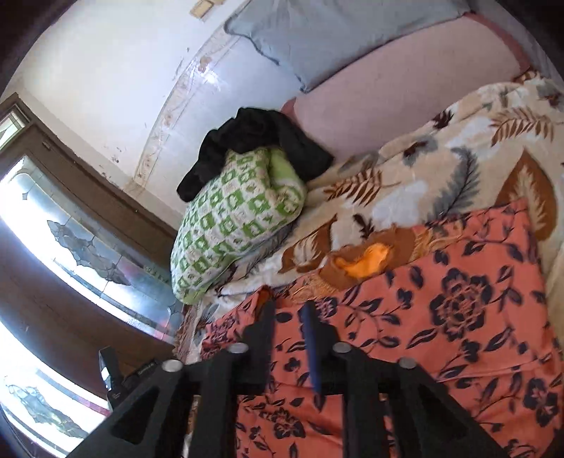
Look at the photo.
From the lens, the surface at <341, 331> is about 24.9cm away.
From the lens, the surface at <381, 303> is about 23.2cm away.
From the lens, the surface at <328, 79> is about 41.5cm away.
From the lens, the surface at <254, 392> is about 6.5cm away.
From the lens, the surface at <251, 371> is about 6.9cm away.
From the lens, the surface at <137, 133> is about 74.6cm away.
